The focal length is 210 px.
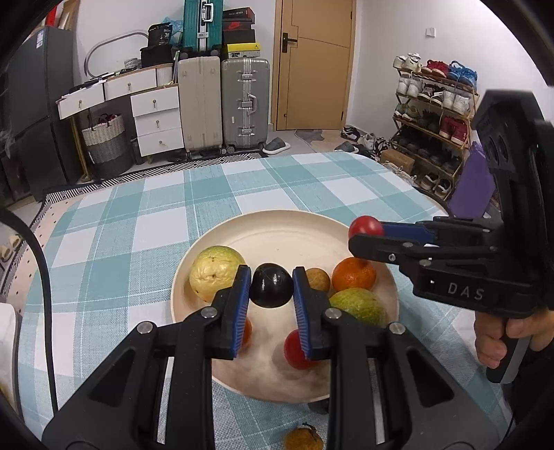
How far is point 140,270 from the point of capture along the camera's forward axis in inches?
9.00

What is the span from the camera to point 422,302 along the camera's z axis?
0.19 m

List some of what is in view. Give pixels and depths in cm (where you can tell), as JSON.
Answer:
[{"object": "cream plate", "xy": [277, 217], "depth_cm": 28.1}, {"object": "dark plum", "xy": [271, 288], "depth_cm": 11.7}, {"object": "brownish fruit", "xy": [304, 437]}, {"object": "small brown fruit", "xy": [316, 278], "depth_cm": 19.8}, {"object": "red tomato", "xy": [295, 352], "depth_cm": 14.4}, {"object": "black cable", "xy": [45, 276]}]

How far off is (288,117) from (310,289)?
2.60m

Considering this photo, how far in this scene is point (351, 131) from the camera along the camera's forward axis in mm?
2457

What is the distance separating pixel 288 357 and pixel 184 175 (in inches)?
15.53

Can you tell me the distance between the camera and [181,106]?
4.735ft

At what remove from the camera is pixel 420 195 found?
1.320 ft

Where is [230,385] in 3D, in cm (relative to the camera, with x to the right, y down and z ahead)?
(-3.1, 12.6, 12.0)

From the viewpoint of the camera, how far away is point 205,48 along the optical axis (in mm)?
1261

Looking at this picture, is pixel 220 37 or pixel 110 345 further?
pixel 220 37

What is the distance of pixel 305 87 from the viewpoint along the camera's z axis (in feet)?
7.17

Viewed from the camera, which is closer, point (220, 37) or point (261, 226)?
point (261, 226)

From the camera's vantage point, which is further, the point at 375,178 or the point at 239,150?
the point at 239,150

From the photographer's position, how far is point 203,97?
1464mm

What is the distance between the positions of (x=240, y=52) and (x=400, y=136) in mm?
1694

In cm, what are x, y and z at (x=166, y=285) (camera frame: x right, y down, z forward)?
(-12.2, 8.0, 21.8)

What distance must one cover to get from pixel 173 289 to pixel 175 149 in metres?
1.84
